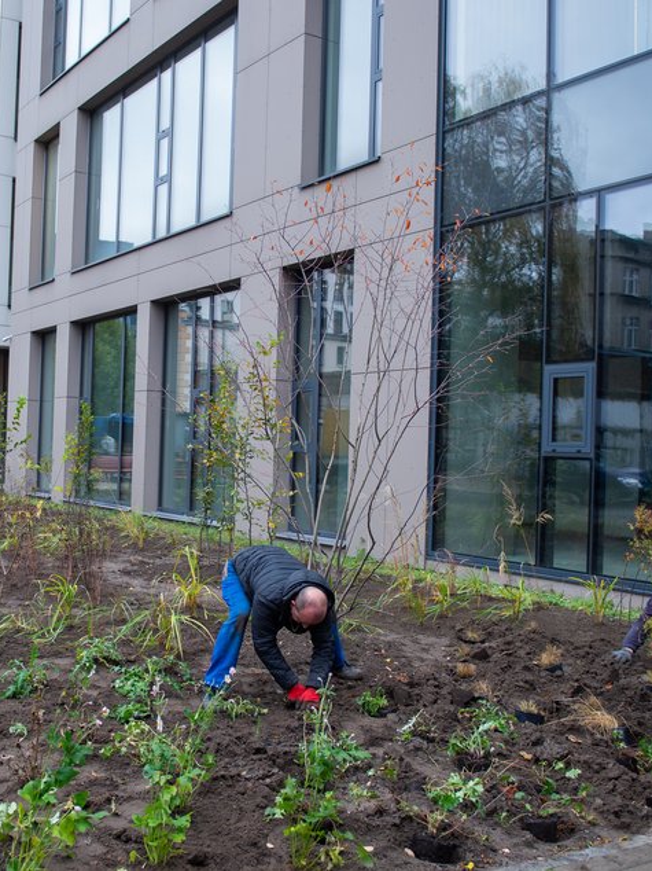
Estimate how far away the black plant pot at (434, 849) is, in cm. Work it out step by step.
Opposite edges: (407, 844), (461, 851)
Actual size ≈ 20.2 cm
Apparent size = √((461 - 407)² + (851 - 844)²) = 54 px
Focal length ≈ 910 px
Distance from the camera = focal length × actual size / apparent size = 910 × 20.2 / 54 = 340.4 cm
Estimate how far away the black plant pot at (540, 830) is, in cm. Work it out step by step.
Opposite edges: (522, 828), (563, 826)
Actual size ≈ 16.4 cm
Apparent size = √((563 - 522)² + (828 - 826)²) = 41 px
Distance from the camera = focal length × actual size / apparent size = 910 × 16.4 / 41 = 364.0 cm
